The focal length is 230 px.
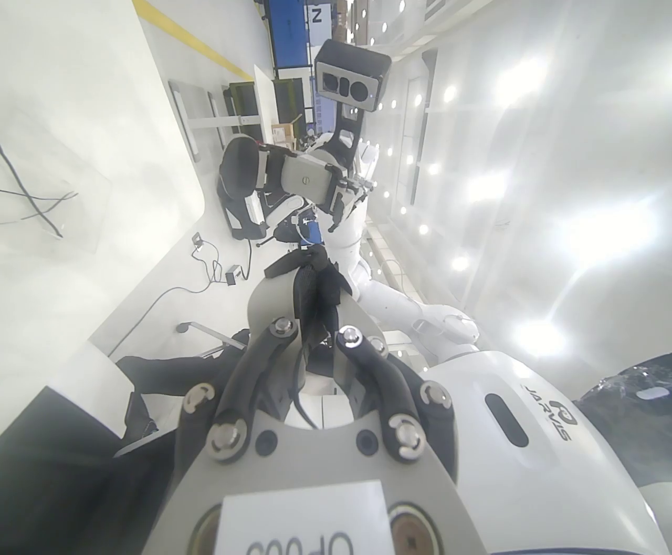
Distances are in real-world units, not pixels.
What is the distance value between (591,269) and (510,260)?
95.9 cm

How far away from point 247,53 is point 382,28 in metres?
3.636

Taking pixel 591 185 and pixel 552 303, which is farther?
pixel 552 303

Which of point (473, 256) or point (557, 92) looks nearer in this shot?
point (557, 92)

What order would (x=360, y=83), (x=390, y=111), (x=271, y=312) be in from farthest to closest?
(x=390, y=111) → (x=360, y=83) → (x=271, y=312)

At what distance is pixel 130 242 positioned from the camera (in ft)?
1.133

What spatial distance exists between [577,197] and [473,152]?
1.792 m

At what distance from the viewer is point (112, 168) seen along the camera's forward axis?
0.322 metres

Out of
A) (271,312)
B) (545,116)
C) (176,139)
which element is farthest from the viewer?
(545,116)

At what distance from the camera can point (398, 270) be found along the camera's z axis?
19.960ft

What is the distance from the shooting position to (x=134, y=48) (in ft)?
1.246

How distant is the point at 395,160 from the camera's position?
609.4 cm

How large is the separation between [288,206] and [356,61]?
96.77 inches

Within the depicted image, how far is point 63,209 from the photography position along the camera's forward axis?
0.255 m

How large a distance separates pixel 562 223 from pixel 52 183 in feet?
15.576

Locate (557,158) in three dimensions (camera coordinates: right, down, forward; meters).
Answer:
(3.240, -1.617, 3.234)

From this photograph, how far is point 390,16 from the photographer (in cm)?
488.3

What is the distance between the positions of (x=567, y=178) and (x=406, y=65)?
4251mm

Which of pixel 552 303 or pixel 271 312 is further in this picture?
pixel 552 303

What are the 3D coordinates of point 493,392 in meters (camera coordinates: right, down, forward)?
(0.262, 0.180, 0.361)

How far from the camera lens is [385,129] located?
6.048m

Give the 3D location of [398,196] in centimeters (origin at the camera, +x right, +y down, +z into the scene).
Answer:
(199.2, -210.6, 621.0)

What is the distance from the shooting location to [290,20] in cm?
423.4
